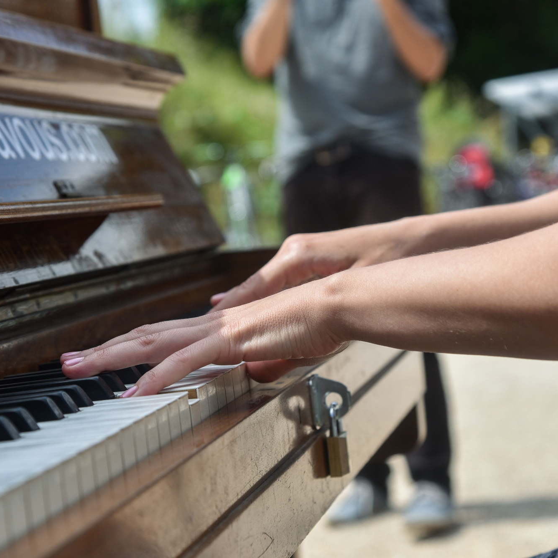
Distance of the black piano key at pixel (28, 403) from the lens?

~23.4 inches.

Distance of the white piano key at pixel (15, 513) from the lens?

~19.3 inches.

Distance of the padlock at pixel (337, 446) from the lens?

~28.8 inches.

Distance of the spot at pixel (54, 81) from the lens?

~34.0 inches.

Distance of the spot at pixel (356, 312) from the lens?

~24.5 inches.

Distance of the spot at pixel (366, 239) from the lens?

~32.8 inches.

